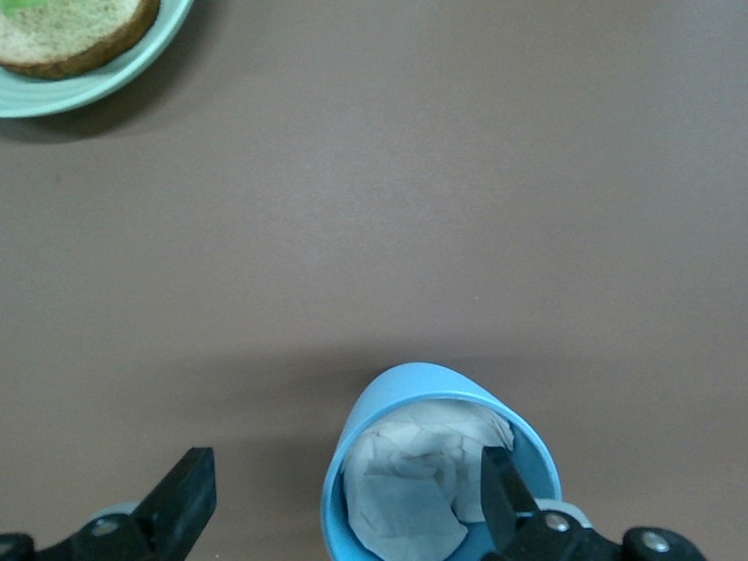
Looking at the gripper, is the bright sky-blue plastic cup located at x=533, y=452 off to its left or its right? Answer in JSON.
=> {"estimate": "right"}
